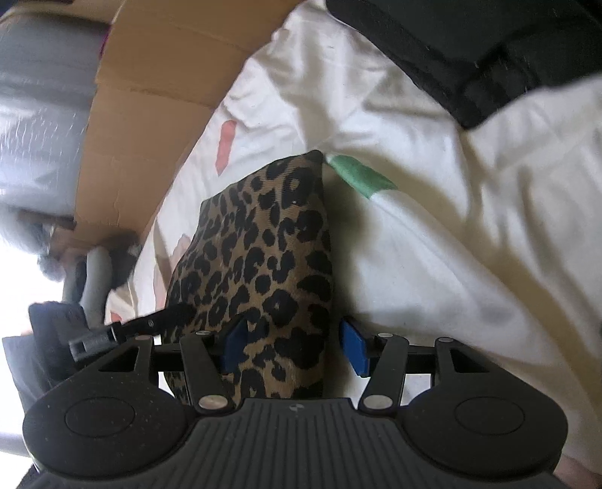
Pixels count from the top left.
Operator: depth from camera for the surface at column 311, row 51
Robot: Roughly 20.2 cm from the viewpoint.
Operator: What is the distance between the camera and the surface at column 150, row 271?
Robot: Roughly 51.2 cm.
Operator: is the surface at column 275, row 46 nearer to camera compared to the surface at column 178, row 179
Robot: yes
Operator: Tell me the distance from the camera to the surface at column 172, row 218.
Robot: The depth is 44.3 cm.
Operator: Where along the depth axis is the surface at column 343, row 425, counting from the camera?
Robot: The surface at column 343, row 425 sits about 4.9 cm away.
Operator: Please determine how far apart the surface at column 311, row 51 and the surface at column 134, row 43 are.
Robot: Straight line: 23.9 cm.
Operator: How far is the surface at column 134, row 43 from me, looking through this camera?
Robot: The camera is 22.9 cm from the surface at column 134, row 43.
